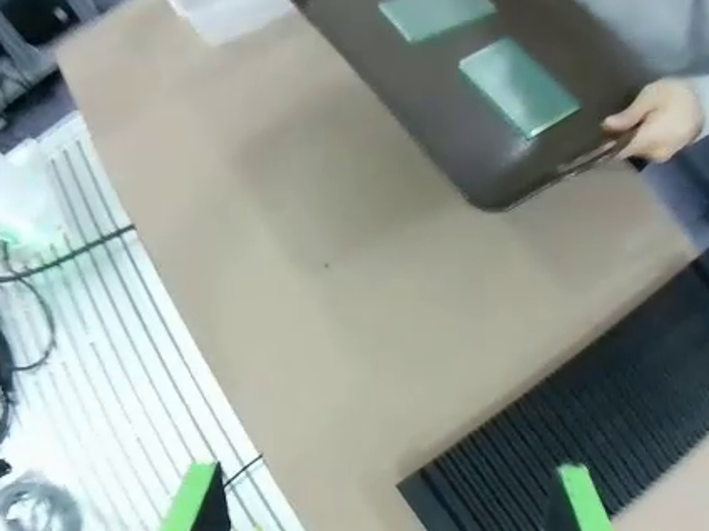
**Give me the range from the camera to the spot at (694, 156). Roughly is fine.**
1558 millimetres

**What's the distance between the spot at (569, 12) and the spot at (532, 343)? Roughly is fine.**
397 millimetres

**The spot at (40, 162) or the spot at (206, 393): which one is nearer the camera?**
The spot at (206, 393)

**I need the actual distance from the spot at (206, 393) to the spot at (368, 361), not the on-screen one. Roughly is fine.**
282 millimetres

